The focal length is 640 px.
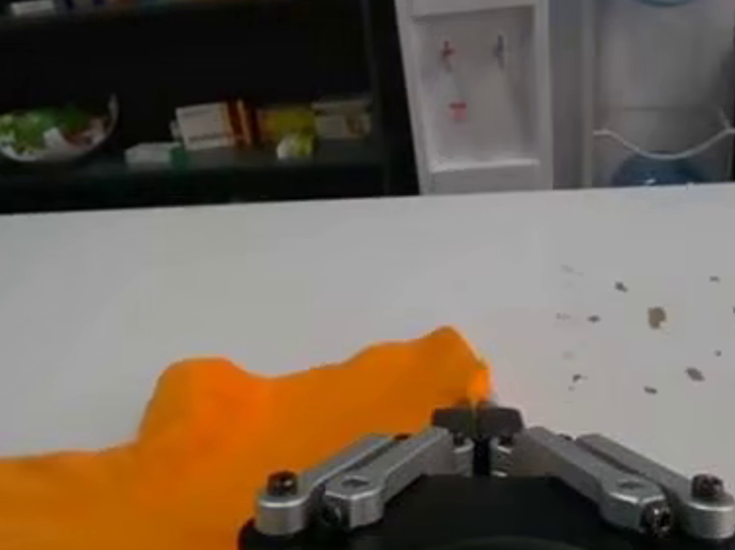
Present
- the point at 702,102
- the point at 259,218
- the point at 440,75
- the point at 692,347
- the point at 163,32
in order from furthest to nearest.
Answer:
1. the point at 163,32
2. the point at 702,102
3. the point at 440,75
4. the point at 259,218
5. the point at 692,347

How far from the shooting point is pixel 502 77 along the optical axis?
4.219 feet

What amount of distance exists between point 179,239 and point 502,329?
0.25 m

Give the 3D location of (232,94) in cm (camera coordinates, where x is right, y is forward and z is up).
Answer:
(-35.7, 176.8, 48.5)

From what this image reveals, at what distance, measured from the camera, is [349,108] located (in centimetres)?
164.4

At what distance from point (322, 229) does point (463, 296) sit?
0.13 metres

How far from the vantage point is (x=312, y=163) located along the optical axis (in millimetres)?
1539

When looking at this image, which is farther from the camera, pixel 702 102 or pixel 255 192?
pixel 255 192

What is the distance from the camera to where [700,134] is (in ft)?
5.07

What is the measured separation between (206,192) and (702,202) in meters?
1.67

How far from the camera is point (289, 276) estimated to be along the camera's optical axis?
0.39 m

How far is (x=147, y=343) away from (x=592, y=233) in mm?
256

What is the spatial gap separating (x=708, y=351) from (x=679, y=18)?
1.46 meters

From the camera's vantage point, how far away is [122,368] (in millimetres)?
337

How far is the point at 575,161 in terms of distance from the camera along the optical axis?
5.110 ft

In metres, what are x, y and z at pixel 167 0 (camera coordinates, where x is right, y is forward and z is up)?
(-0.453, 1.517, 0.630)

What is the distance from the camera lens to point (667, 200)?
15.38 inches

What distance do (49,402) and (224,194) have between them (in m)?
1.61

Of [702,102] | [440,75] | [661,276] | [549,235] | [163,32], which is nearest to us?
[661,276]

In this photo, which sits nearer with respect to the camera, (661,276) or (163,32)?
(661,276)

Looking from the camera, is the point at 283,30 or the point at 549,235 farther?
the point at 283,30

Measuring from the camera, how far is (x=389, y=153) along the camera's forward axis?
1501 millimetres

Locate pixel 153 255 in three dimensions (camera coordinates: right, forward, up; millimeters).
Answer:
(-140, 446, 13)
